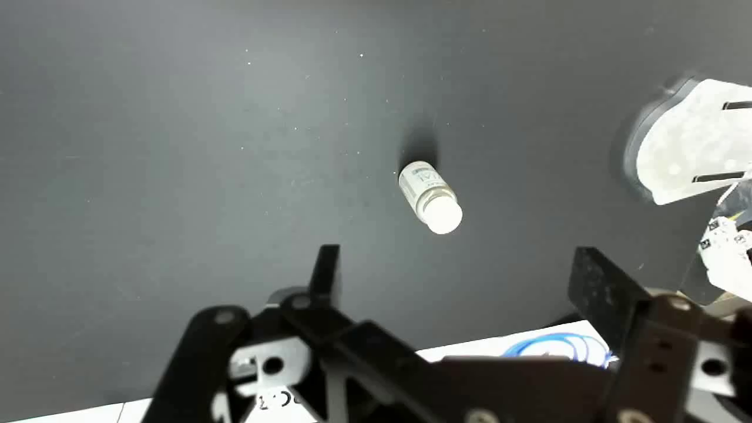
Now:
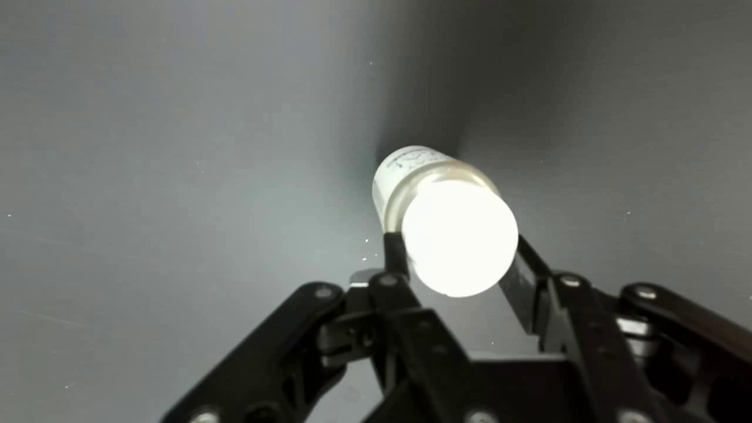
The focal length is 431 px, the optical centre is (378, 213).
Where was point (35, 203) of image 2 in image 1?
[12, 78]
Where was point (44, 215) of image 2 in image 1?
[22, 85]
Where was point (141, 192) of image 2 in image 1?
[83, 52]
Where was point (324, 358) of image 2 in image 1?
on the gripper
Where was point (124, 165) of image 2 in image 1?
[64, 35]
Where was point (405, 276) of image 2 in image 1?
on the gripper
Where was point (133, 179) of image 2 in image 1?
[73, 44]
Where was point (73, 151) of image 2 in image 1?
[23, 33]
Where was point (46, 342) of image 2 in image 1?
[60, 175]
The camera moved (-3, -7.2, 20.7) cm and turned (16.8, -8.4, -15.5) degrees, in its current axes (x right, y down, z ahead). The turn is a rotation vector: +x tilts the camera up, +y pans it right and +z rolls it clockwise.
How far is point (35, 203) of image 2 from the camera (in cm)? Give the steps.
Match in image 1: (12, 78)
Lens distortion: small
With the camera's turn undone = (12, 78) rotated by (-16.8, 8.4, 15.5) degrees = (153, 144)
Shift in x = 153 − 35 = 118 px
Pixels from centre = 153 − 378 = -225 px
Depth = (focal length × move right − pixels from centre × move ahead) / shift = (431 × (-3) − (-225) × 20.7) / 118 = (-1293 − (-4657.5)) / 118 = 3364.5 / 118 = 28.5 cm
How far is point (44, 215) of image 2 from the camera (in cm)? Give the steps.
Match in image 1: (22, 85)
Lens distortion: small
With the camera's turn undone = (22, 85) rotated by (-16.8, 8.4, 15.5) degrees = (158, 151)
Shift in x = 158 − 44 = 114 px
Pixels from centre = 158 − 378 = -220 px
Depth = (focal length × move right − pixels from centre × move ahead) / shift = (431 × (-3) − (-220) × 20.7) / 114 = (-1293 − (-4554)) / 114 = 3261 / 114 = 28.6 cm
